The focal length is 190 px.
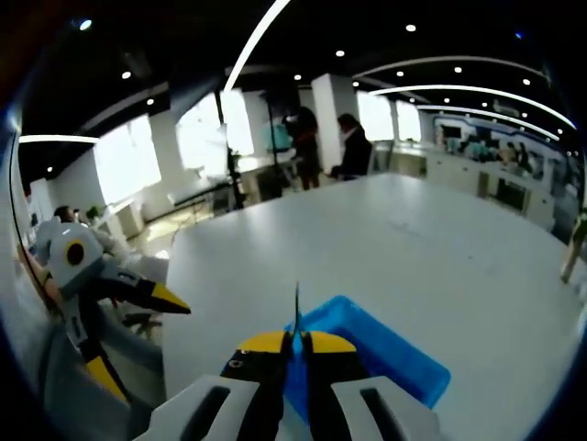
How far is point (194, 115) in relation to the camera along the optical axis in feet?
10.30

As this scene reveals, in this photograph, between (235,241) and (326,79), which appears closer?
(235,241)

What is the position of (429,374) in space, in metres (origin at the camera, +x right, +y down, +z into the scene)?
(0.132, 0.137, 0.120)

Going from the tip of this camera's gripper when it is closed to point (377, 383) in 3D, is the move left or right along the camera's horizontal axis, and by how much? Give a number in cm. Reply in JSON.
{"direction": "right", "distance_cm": 2.4}

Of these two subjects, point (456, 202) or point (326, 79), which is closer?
point (456, 202)

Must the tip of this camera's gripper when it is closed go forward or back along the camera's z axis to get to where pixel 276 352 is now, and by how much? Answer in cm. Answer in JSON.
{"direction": "back", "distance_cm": 5.0}

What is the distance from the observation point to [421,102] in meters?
4.01

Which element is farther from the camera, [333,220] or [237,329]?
[333,220]

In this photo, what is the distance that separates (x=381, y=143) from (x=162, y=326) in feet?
6.35

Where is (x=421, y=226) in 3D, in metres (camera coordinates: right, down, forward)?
(0.343, -0.024, 0.454)

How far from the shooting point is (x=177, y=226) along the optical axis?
3066mm

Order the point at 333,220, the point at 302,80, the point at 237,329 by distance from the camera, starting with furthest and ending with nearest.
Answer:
the point at 302,80 > the point at 333,220 > the point at 237,329

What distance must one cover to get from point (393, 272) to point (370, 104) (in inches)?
206.99

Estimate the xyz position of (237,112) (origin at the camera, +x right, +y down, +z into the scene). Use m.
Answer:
(-1.267, -2.654, 3.477)

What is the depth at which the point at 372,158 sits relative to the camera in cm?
154.4

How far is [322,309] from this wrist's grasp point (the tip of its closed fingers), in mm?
97

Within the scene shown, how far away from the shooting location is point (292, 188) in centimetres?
258.2

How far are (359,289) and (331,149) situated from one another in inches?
156.14

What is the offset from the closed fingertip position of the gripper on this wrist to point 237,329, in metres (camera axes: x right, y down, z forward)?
(-0.092, 0.080, 0.136)

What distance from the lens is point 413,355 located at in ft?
0.46

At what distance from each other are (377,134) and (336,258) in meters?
5.17

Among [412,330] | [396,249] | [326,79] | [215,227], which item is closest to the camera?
[412,330]

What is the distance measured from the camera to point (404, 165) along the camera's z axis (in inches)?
107.16

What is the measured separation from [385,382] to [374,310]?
0.777ft

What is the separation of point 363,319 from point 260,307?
0.17 metres

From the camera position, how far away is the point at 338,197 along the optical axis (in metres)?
0.73

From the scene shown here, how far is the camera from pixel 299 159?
7.605ft
